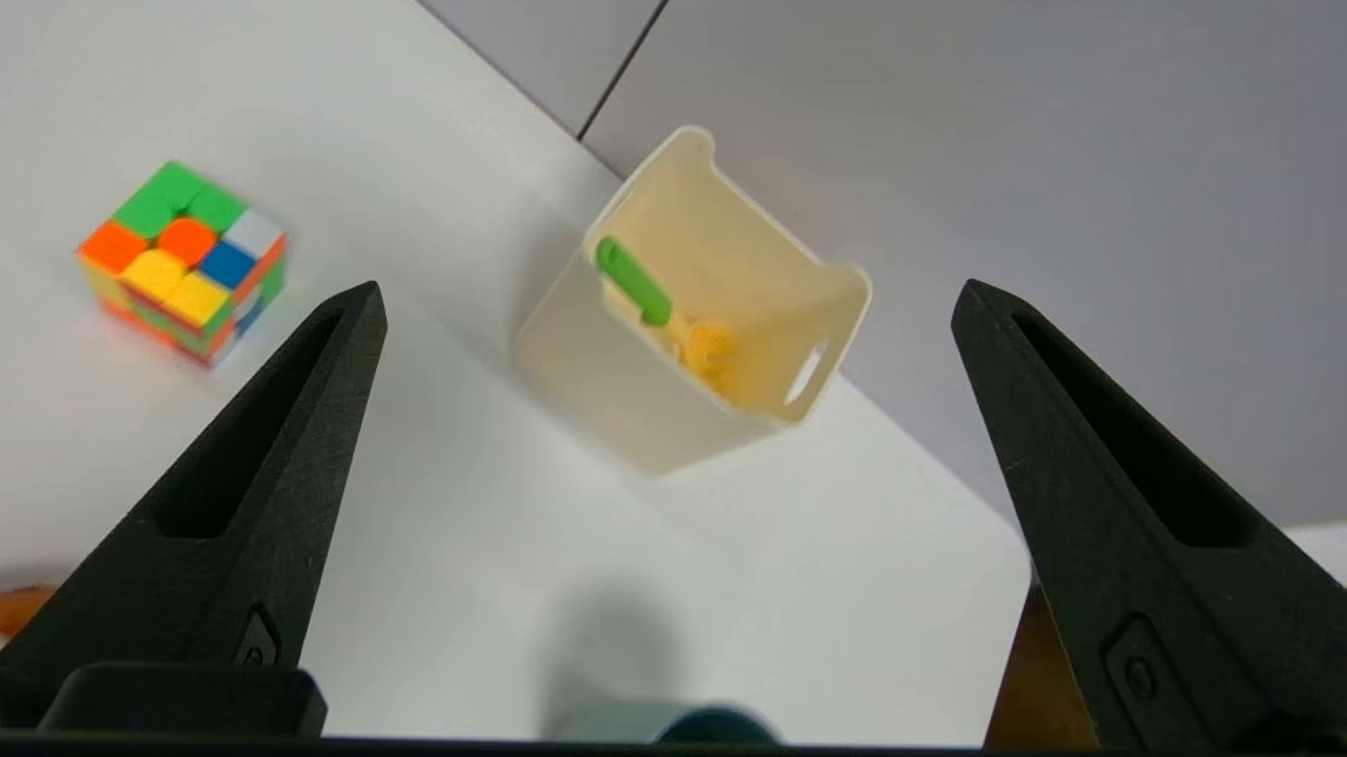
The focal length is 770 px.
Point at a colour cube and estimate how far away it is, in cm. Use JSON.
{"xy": [185, 259], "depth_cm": 31.0}
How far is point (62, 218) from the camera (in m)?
0.350
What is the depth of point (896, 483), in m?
0.487
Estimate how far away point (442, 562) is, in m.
0.361
